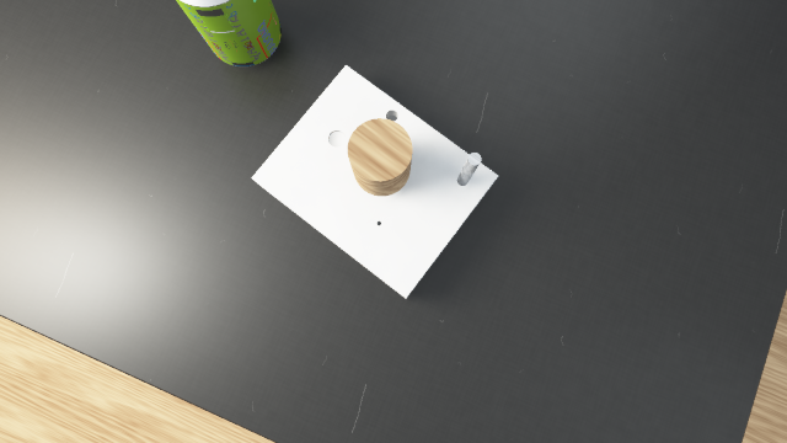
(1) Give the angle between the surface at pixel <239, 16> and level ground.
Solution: approx. 90°
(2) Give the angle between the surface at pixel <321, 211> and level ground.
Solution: approx. 0°
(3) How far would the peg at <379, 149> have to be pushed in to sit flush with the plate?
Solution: approx. 2 inches
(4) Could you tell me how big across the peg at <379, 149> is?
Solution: approx. 2 inches
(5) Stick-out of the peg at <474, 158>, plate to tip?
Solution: approx. 3 inches
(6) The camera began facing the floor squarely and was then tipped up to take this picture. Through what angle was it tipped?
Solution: approx. 9°
